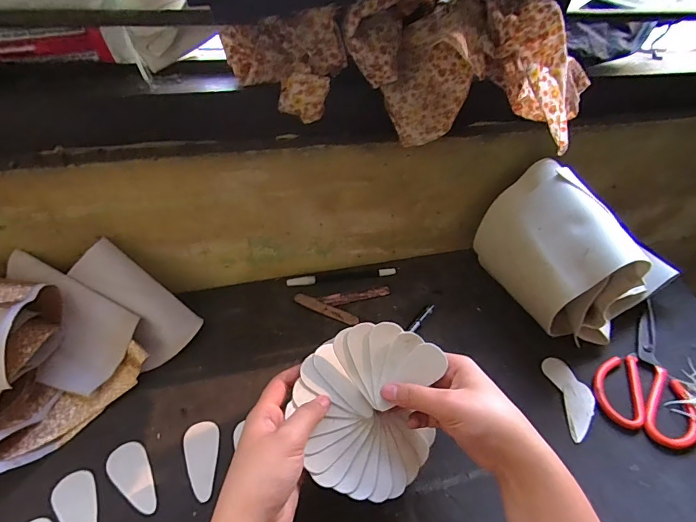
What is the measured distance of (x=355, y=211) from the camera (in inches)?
20.00

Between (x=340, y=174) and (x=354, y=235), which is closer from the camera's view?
(x=340, y=174)

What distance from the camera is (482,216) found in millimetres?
547

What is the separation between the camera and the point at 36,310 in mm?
428

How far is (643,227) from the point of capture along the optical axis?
0.626 meters

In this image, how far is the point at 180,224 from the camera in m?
0.454

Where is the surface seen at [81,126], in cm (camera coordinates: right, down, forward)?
(-25.8, -13.0, 39.2)

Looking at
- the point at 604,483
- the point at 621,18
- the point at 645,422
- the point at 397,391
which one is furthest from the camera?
the point at 621,18

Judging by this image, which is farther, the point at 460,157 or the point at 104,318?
the point at 460,157

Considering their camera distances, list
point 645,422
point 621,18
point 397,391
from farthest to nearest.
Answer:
point 621,18
point 645,422
point 397,391

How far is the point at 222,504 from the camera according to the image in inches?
10.73

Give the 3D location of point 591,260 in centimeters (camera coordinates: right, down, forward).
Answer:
(24.5, -0.1, 40.2)

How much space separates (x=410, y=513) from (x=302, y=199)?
335 mm

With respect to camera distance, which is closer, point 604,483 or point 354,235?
point 604,483

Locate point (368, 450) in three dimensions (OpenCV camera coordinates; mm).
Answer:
(18, 162, 344)

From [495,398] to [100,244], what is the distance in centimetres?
40.9

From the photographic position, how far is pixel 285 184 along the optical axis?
451mm

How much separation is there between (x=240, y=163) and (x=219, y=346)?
8.28 inches

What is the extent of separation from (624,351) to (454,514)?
0.295 m

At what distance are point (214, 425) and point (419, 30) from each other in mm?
435

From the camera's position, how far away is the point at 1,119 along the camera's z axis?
363mm

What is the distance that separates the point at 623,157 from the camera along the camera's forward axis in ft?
1.833

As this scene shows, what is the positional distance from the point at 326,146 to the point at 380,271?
194 millimetres
